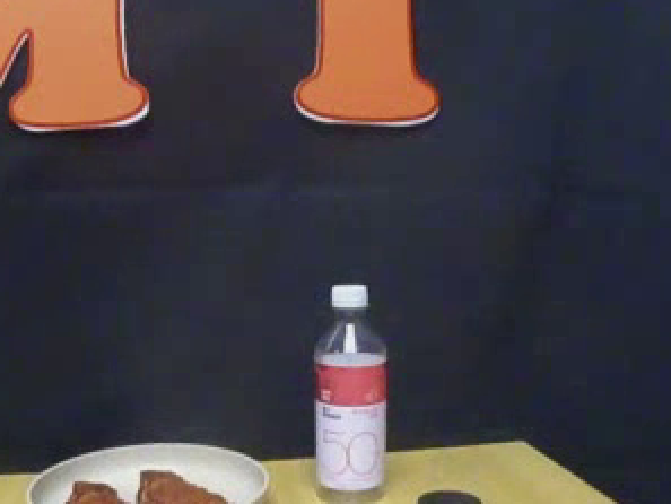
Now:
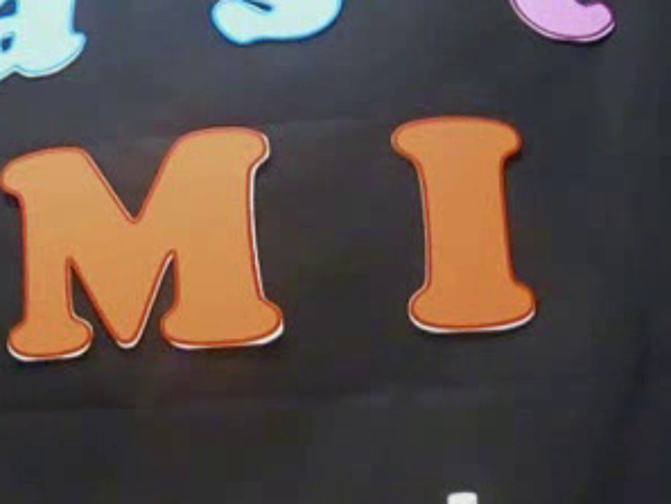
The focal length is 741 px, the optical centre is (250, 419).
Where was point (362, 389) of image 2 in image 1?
[236, 182]
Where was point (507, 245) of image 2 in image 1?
[410, 41]
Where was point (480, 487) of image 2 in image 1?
[369, 283]
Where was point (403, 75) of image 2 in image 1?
out of view
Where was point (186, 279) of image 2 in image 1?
[41, 58]
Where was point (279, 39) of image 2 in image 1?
out of view
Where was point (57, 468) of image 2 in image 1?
out of view
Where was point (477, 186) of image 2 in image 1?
out of view
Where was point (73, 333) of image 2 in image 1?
out of view
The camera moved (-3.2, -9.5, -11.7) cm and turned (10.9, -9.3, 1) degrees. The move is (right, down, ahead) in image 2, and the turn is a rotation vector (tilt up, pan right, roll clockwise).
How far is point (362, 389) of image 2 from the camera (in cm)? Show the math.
Same point in image 1: (236, 182)
Lens distortion: too large to triangulate
Depth by eye: about 88.2 cm
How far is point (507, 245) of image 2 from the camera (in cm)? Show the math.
Same point in image 1: (410, 41)
Lens distortion: too large to triangulate
Depth by eye: about 86.9 cm
